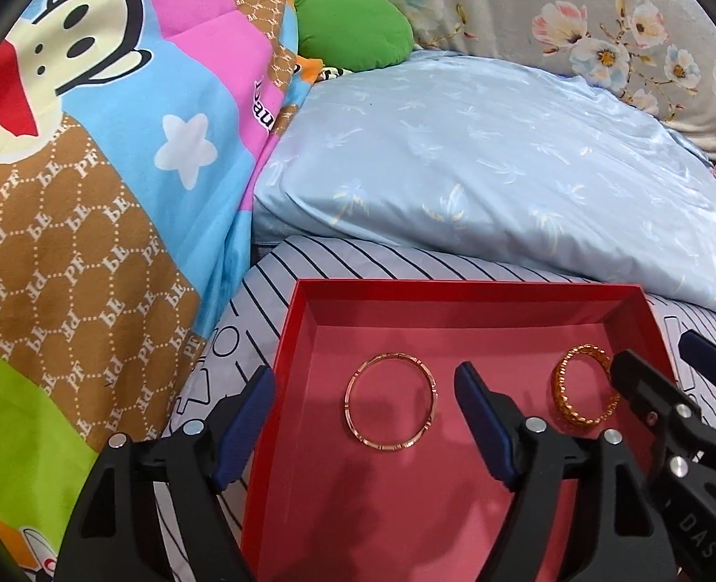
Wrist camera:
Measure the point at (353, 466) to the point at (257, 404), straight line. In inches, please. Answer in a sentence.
The distance of the point at (353, 466) from the point at (257, 404) is about 3.3 inches.
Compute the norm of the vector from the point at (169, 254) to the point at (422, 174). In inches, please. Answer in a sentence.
Going straight from the point at (169, 254) to the point at (422, 174) covers 8.5 inches.
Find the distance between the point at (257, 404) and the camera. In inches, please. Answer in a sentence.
The point at (257, 404) has a depth from the camera of 3.7 inches.
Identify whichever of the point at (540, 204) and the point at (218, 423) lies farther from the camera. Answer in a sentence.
Of the point at (540, 204) and the point at (218, 423), the camera is farther from the point at (540, 204).
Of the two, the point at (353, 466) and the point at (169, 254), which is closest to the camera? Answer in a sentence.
Of the point at (169, 254) and the point at (353, 466), the one nearer the lens is the point at (353, 466).
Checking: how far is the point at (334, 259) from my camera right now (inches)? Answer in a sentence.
In this image, the depth of the point at (334, 259) is roughly 9.4 inches.
